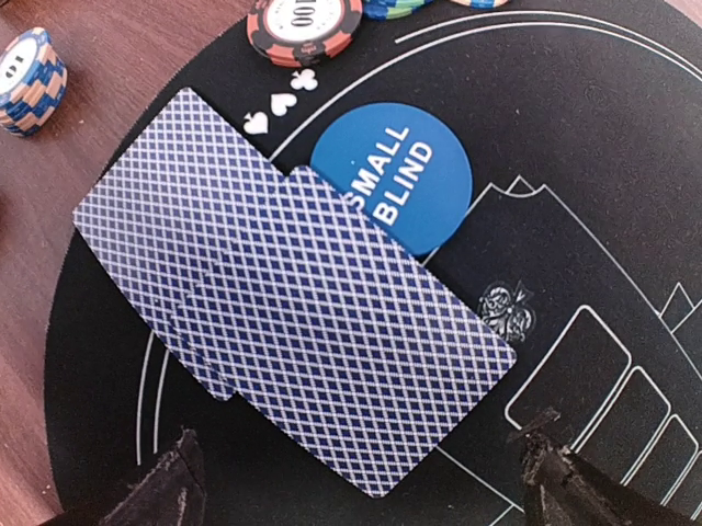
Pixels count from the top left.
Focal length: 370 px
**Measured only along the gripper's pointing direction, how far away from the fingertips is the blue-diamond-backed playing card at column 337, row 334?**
0.9 inches

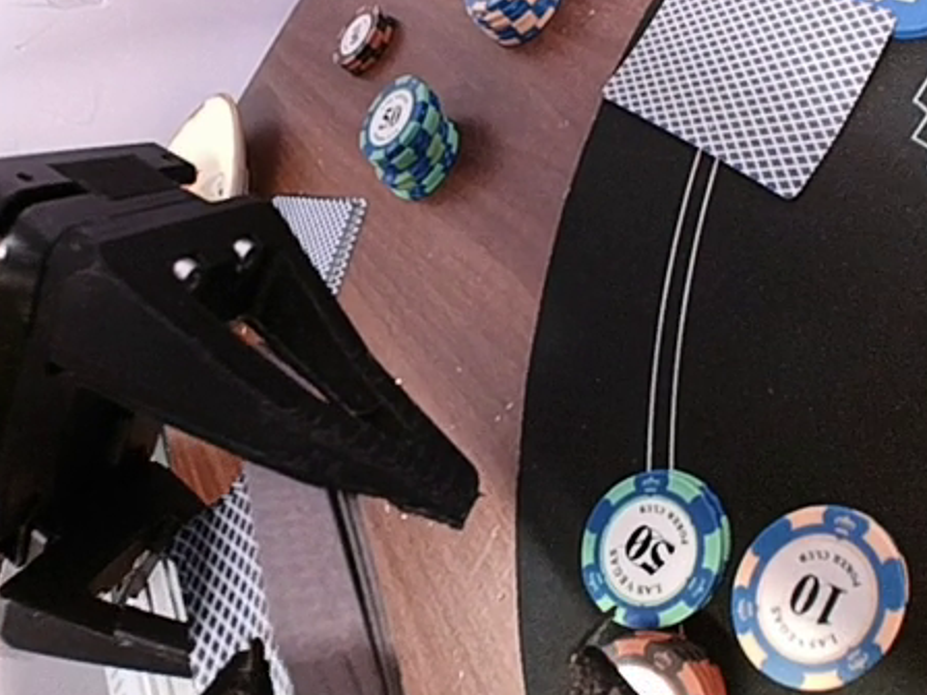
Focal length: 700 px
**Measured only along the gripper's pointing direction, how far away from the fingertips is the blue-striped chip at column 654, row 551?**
2.3 inches

